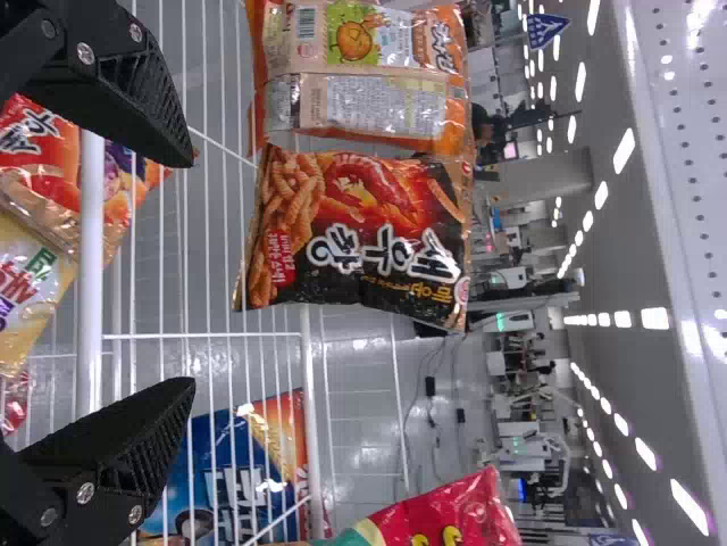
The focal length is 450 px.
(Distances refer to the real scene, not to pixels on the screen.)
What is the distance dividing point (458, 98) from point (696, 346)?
30.4 centimetres

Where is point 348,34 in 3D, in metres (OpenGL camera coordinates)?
(-0.019, 0.224, -0.423)

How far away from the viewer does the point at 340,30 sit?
0.42 meters

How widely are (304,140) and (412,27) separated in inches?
6.02

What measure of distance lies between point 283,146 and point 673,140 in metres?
0.35

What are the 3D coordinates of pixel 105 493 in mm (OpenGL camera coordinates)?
(-61, -51, -102)

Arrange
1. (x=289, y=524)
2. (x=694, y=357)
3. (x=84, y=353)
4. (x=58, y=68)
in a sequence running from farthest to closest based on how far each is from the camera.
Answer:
(x=289, y=524) → (x=694, y=357) → (x=84, y=353) → (x=58, y=68)

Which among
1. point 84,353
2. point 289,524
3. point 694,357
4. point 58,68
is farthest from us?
point 289,524

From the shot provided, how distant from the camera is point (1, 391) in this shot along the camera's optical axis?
43.0 cm

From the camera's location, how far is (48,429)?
0.48 metres

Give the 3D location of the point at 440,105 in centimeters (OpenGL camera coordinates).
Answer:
(7.0, 16.2, -43.7)

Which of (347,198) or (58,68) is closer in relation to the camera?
(58,68)

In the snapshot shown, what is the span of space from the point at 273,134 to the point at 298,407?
0.28 m

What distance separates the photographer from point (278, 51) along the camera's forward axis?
0.43 meters

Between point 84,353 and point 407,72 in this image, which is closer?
point 84,353

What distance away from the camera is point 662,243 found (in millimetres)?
373

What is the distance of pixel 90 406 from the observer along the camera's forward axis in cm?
24.0

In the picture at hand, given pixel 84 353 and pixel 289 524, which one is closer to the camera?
pixel 84 353

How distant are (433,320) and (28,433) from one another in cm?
43.7

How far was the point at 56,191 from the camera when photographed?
41.5cm

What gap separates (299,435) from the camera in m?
0.46

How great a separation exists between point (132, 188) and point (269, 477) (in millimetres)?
332

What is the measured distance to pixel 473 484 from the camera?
0.41 m
